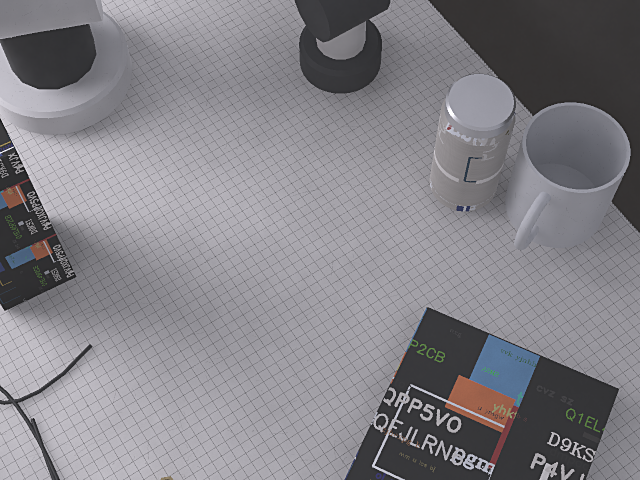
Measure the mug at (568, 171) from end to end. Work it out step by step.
Real span ≈ 12.8 cm
Opposite edges: (546, 246), (588, 105)
Apparent span = sqrt((588 - 546)^2 + (246 - 105)^2) = 147 px
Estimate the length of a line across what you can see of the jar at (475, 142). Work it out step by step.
Real span ≈ 5.9 cm
Opposite edges: (436, 136), (507, 148)
Apparent span = sqrt((507 - 436)^2 + (148 - 136)^2) = 72 px
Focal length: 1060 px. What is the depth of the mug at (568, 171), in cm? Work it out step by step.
Distance = focal length * real span / apparent span = 1060 * 12.8 / 147 = 92.3 cm
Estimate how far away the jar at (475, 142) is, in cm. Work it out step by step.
Distance = focal length * real span / apparent span = 1060 * 5.9 / 72 = 86.9 cm
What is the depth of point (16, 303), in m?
0.912
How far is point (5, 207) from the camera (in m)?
0.794
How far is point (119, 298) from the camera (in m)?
0.918
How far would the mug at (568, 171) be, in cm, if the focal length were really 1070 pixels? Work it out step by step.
Distance = focal length * real span / apparent span = 1070 * 12.8 / 147 = 93.2 cm
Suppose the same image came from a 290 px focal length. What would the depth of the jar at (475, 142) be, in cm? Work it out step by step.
Distance = focal length * real span / apparent span = 290 * 5.9 / 72 = 23.8 cm
